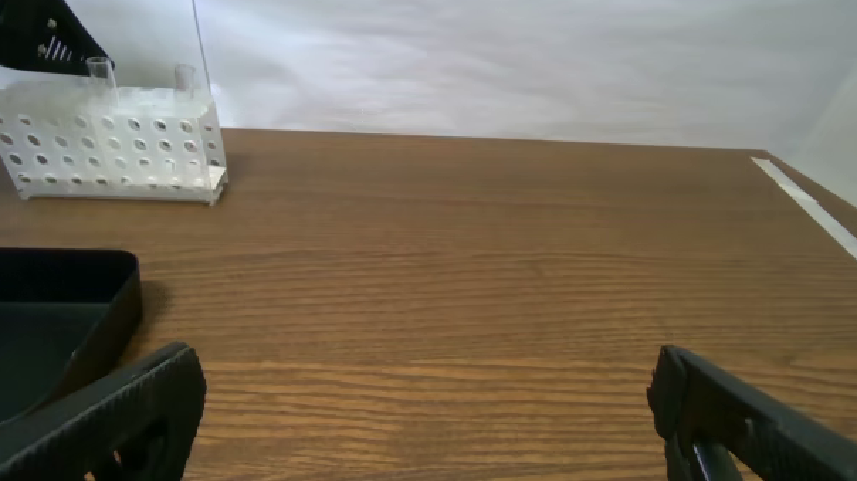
Q1. By how much, and which way, is the white perforated plastic rack at <97, 139> off to the side of the gripper? (Unit: cm)
A1. Left 31.0 centimetres.

Q2. how far ahead along the gripper direction is the white perforated plastic rack at <97, 139>
(Unit: cm)
A2. 29.5 centimetres.

